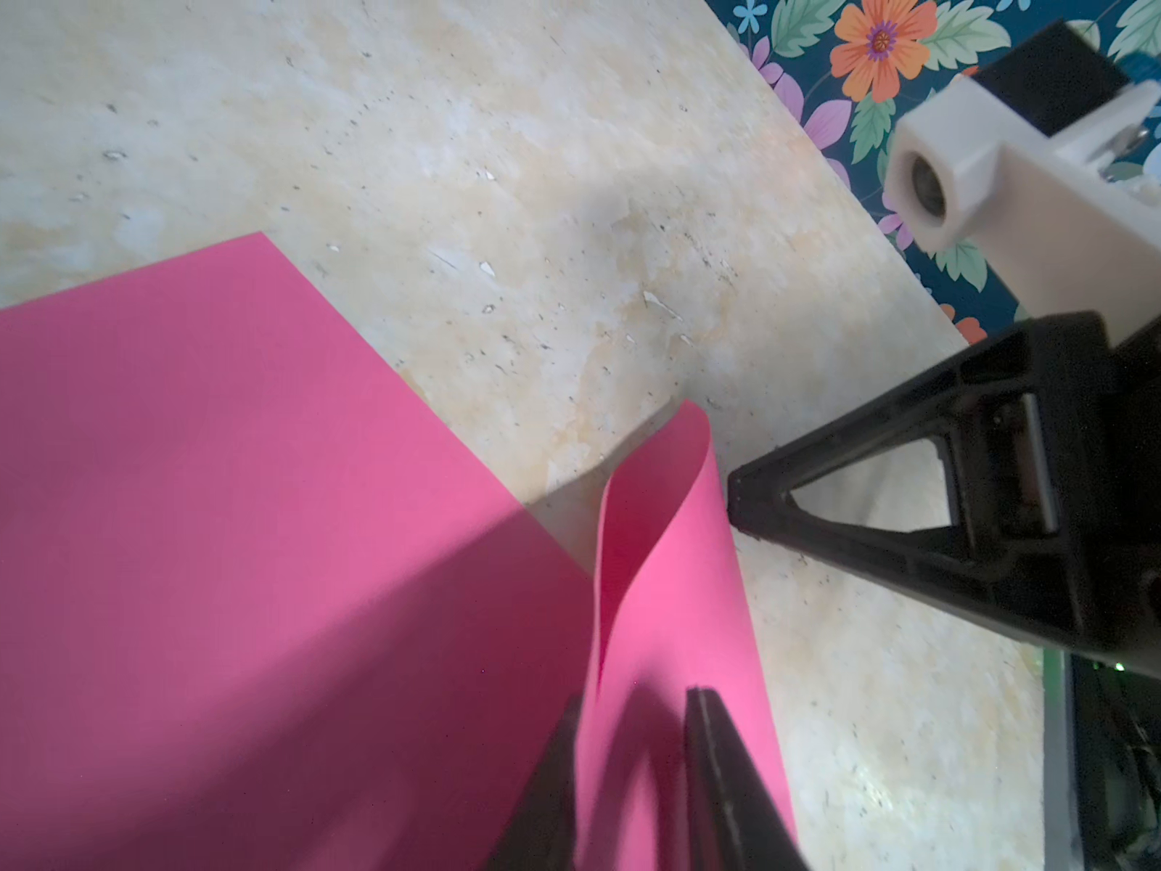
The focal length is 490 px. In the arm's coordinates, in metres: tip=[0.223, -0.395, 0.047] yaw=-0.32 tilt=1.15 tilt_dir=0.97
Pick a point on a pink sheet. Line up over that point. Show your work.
Pink sheet: at (289, 642)
Going straight down, the gripper lands at: (651, 713)
Offset right in the image: about -0.064 m
Offset up in the image: about 0.011 m
Image right, in the arm's axes = (cos(yaw), sin(yaw)) = (cos(-0.32), sin(-0.32)) = (0.949, -0.315)
Image up, in the arm's axes = (-sin(yaw), cos(yaw)) = (0.315, 0.949)
Move = offset right * image right + offset up * image up = -0.064 * (0.949, -0.315) + 0.011 * (0.315, 0.949) = (-0.057, 0.031) m
Target = tip + move = (0.223, -0.395) + (-0.057, 0.031) = (0.166, -0.364) m
Distance to move = sqrt((-0.057)^2 + 0.031^2) = 0.065 m
Already lined up (within 0.02 m)? 0.065 >= 0.02, so no
